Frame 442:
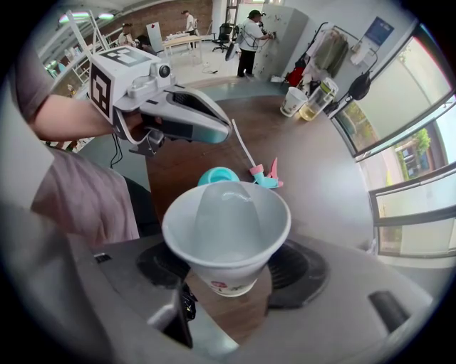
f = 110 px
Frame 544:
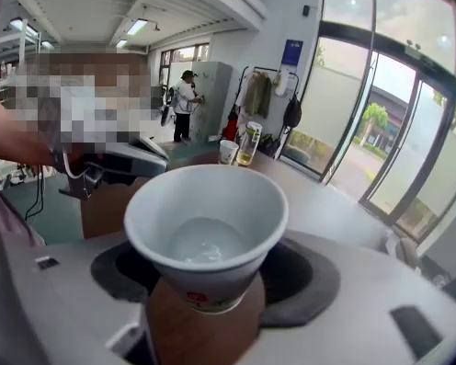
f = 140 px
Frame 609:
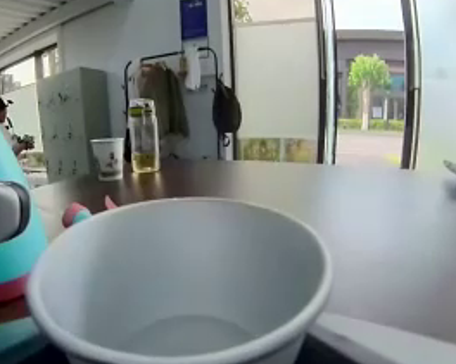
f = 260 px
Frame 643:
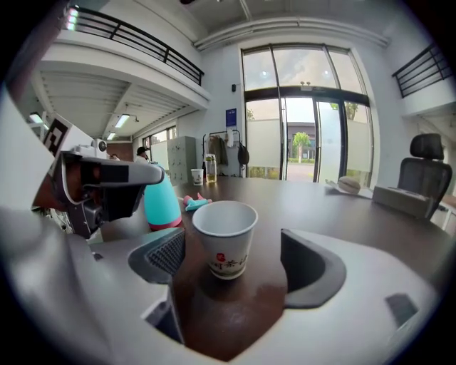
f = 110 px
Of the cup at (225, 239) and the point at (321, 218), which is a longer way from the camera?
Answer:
The point at (321, 218) is deeper.
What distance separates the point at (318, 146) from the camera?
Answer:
204 cm from the camera.
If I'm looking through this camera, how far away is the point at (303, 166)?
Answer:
Approximately 232 cm.
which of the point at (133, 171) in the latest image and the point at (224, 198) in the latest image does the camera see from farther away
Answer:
The point at (224, 198) in the latest image, by depth.
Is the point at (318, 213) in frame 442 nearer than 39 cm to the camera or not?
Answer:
Yep.
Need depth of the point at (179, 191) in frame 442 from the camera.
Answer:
The point at (179, 191) in frame 442 sits about 23 cm away.
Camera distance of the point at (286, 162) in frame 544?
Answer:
I'd say 275 cm.
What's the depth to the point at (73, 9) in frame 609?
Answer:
It's about 269 cm away.
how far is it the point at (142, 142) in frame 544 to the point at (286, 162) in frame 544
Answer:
Approximately 293 cm.
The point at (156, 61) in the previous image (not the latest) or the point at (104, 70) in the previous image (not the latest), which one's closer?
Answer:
The point at (156, 61) in the previous image (not the latest) is closer to the camera.
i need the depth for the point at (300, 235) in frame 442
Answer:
The camera is 23 cm from the point at (300, 235) in frame 442.
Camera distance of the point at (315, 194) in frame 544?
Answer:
Roughly 55 cm.
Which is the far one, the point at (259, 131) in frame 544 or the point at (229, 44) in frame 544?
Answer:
My answer is the point at (229, 44) in frame 544.
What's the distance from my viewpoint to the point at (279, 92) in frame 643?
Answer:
212 cm.
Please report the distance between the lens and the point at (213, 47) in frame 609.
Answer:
About 243 cm from the camera.
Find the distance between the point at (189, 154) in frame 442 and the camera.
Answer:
It's about 26 cm away.
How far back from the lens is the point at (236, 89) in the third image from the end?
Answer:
It's 255 cm away.
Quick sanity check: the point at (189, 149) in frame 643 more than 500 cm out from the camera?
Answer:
Nope.
